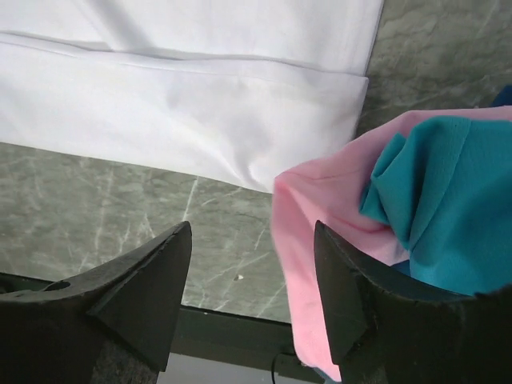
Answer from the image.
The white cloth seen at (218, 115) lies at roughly 0.241 meters from the camera.
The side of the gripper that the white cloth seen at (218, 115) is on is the left.
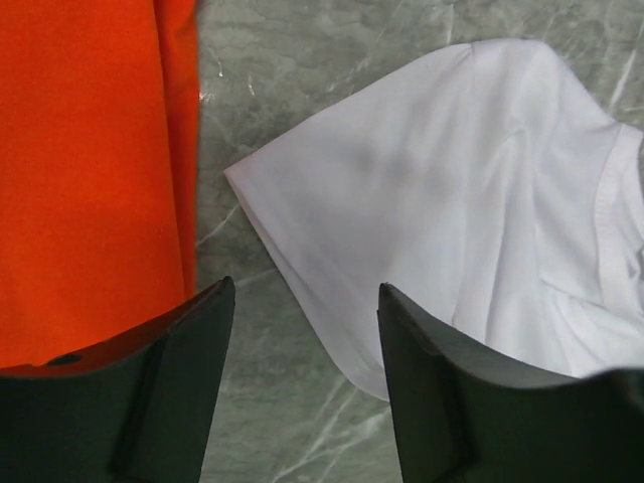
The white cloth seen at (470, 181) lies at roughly 0.226 meters from the camera.
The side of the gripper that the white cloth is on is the right.
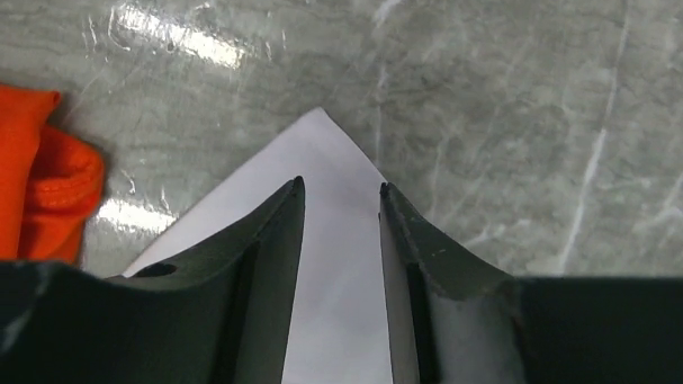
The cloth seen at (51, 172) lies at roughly 0.177 meters from the camera.
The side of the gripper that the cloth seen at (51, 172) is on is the left.
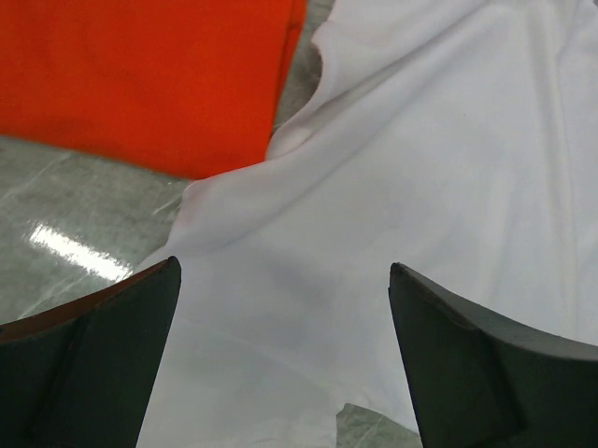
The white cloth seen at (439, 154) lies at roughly 0.317 meters from the camera.
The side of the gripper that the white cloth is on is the right.
